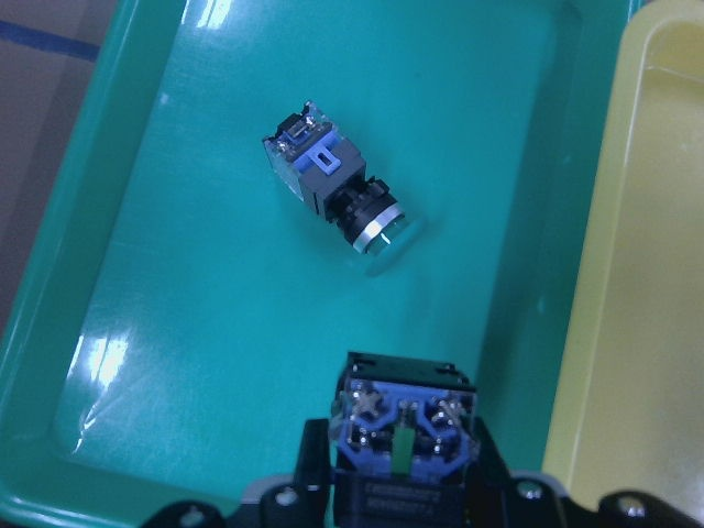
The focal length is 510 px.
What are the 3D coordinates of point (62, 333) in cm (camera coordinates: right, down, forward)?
(-13.2, 3.2, 23.1)

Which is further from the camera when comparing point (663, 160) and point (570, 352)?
point (663, 160)

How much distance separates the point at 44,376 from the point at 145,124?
0.13m

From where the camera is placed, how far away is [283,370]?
24.5 cm

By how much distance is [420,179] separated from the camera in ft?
0.86

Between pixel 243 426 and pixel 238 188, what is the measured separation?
0.376 feet

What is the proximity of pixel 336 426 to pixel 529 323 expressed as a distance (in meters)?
0.16

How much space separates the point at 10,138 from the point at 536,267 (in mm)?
270

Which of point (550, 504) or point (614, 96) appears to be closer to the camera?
point (550, 504)

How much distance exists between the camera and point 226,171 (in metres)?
0.26

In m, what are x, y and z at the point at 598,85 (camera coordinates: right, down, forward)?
(0.124, -0.091, 0.259)

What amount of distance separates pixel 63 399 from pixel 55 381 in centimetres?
1.0

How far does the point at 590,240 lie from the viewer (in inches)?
9.39

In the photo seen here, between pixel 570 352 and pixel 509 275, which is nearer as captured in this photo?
pixel 570 352

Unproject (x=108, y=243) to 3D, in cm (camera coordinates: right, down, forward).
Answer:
(-11.8, -1.0, 24.5)

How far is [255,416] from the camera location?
241mm

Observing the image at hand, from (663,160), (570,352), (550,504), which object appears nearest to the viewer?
(550,504)

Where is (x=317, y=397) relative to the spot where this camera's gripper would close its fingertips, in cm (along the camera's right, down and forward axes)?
(-2.9, 0.6, 8.5)

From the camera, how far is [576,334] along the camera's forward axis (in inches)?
9.13

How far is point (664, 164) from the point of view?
27.4cm

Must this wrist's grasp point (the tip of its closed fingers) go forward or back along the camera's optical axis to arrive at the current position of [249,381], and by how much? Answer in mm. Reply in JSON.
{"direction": "forward", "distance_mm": 83}

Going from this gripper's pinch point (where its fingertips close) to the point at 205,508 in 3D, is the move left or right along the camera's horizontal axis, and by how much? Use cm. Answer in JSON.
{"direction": "left", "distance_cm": 4.2}

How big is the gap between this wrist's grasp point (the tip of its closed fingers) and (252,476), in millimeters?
106

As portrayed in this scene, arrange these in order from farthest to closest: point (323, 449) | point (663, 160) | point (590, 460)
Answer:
point (663, 160), point (590, 460), point (323, 449)

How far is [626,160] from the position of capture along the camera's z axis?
0.25m

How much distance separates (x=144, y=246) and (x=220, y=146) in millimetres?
62

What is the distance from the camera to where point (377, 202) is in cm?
22.2
